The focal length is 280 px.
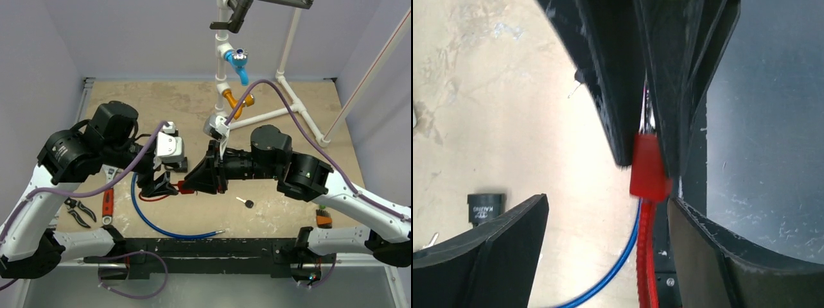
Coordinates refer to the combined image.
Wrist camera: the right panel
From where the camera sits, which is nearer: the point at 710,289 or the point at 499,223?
the point at 710,289

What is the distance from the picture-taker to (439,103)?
0.51 m

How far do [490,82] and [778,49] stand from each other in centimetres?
55.6

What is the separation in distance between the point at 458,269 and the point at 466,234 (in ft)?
0.09

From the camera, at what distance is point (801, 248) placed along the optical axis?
0.48m

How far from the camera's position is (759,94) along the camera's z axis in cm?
51.6

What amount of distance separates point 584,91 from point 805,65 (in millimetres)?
429

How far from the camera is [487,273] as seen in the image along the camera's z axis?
8.2cm

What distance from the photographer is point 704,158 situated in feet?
1.63

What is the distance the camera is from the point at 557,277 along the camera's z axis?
0.47 meters

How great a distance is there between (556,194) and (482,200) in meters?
0.12

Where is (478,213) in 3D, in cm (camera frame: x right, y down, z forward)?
(-23.0, 9.9, 45.4)

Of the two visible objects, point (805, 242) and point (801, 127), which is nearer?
point (805, 242)

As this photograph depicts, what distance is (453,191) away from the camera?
1.589 ft

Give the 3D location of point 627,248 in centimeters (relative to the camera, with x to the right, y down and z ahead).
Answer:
(1.5, 16.2, 47.2)

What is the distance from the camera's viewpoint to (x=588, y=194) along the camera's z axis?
0.49 m

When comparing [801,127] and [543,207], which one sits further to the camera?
[801,127]
